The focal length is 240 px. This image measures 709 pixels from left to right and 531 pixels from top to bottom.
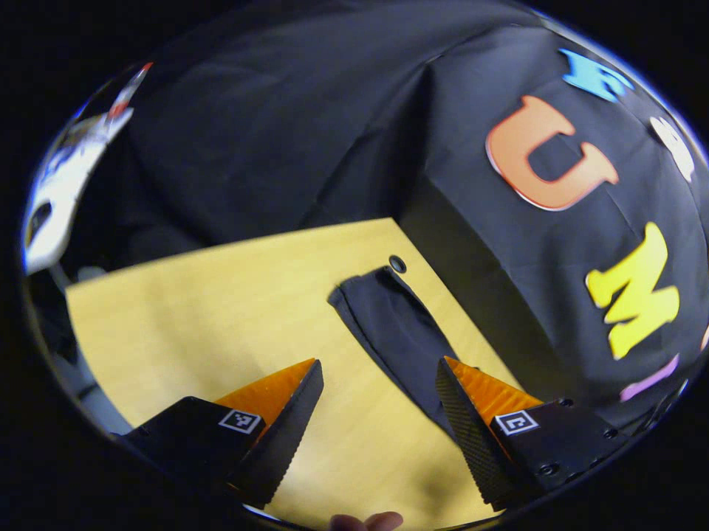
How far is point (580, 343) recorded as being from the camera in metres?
0.376

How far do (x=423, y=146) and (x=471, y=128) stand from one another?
14.4 cm

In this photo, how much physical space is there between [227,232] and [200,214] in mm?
121

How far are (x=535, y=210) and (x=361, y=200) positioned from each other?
19.89 inches

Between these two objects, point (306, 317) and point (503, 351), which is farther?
point (503, 351)

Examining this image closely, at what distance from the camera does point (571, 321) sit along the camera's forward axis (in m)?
0.395

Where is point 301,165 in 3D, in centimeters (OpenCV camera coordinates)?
(-15.9, -32.4, 61.5)

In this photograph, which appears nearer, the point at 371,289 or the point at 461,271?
the point at 371,289

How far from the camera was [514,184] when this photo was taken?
0.439 meters

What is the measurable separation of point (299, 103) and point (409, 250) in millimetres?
543

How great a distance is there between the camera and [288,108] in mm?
447

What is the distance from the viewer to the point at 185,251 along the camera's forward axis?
642 mm

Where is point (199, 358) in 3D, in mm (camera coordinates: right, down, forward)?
(-174, 111, 198)

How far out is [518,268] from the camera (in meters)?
0.475

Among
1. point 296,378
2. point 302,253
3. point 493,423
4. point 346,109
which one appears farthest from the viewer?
point 346,109

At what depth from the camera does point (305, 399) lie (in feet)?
0.355

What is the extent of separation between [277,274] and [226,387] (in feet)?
0.633

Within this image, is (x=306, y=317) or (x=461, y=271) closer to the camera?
(x=306, y=317)

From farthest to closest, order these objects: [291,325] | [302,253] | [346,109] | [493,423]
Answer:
[346,109] > [302,253] > [291,325] > [493,423]

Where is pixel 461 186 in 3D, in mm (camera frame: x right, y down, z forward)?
(260, -227, 512)

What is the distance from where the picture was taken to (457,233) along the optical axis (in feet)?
1.823

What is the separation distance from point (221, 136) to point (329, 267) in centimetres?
47.3

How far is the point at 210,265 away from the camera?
0.893ft
